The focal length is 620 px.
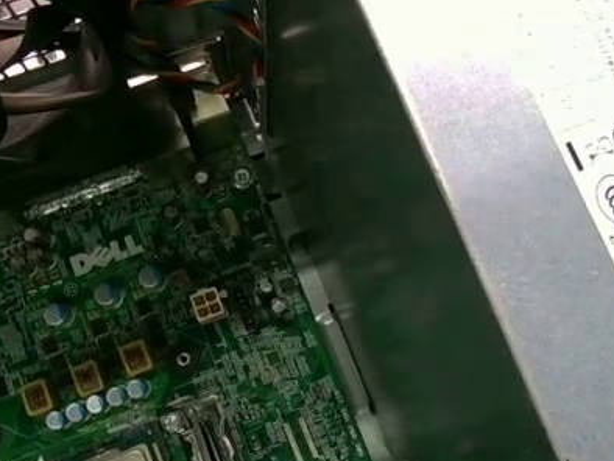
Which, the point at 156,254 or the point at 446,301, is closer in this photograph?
the point at 446,301

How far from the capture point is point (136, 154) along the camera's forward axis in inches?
6.93

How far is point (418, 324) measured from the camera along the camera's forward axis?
0.420 feet

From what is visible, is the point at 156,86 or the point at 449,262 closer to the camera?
the point at 449,262

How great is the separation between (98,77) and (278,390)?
0.398 ft

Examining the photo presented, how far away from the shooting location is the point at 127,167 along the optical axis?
0.23m

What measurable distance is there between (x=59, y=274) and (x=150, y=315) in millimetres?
37

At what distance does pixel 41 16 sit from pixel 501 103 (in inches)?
3.43

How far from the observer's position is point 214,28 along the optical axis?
19.7 cm

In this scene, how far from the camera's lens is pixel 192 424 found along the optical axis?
0.21 m

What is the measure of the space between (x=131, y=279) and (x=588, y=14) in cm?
17.3

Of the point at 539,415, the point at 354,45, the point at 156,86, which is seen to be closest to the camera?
the point at 539,415

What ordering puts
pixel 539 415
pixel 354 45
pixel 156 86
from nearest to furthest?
1. pixel 539 415
2. pixel 354 45
3. pixel 156 86

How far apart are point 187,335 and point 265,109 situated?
8.4 centimetres

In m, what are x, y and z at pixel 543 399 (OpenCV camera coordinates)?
(0.032, 0.023, 0.084)

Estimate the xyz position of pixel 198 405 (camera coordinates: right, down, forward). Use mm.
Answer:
(-38, 62, 214)

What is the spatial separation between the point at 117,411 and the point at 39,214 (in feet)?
0.26

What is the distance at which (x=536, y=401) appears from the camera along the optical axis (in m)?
0.08

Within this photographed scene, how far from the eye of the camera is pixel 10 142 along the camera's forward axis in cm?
16.8

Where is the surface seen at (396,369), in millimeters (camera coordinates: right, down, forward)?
(24, 38, 165)

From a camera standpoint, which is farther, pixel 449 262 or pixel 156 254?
pixel 156 254

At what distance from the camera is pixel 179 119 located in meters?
0.21

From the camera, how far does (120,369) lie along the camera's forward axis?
21.5cm
